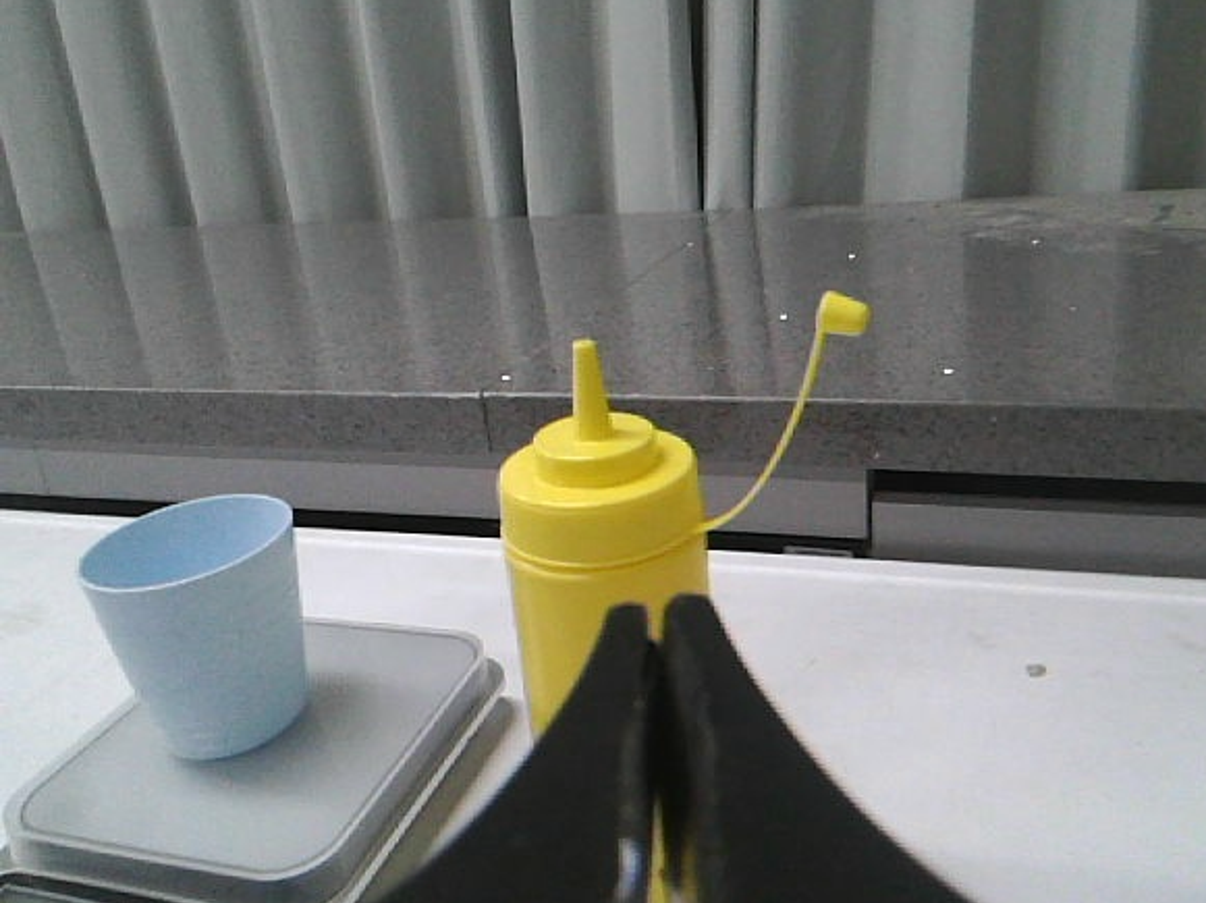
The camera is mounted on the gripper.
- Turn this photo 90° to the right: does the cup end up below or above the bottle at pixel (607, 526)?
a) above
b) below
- a
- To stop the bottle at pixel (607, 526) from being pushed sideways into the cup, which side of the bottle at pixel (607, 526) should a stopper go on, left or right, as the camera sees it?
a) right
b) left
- b
